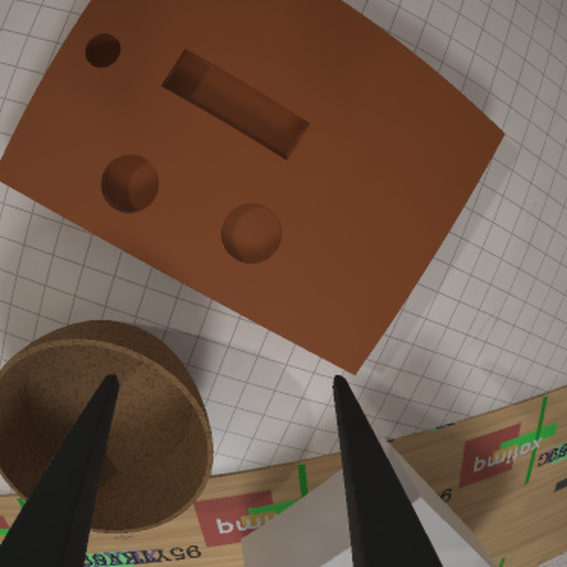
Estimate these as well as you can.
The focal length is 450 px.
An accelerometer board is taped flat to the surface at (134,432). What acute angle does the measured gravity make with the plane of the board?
90 deg
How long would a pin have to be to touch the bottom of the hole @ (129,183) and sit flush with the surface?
0.3 in
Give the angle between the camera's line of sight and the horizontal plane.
71 deg
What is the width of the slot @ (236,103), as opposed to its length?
0.7 in
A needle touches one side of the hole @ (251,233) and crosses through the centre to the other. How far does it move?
1.0 in
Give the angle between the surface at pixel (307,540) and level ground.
90 deg
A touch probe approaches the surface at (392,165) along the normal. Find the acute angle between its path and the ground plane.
90 deg
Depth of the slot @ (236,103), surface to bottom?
0.4 in
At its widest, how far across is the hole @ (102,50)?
0.6 in
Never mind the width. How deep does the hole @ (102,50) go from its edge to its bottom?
0.4 in
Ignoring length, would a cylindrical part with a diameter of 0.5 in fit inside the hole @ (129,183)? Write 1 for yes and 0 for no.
1
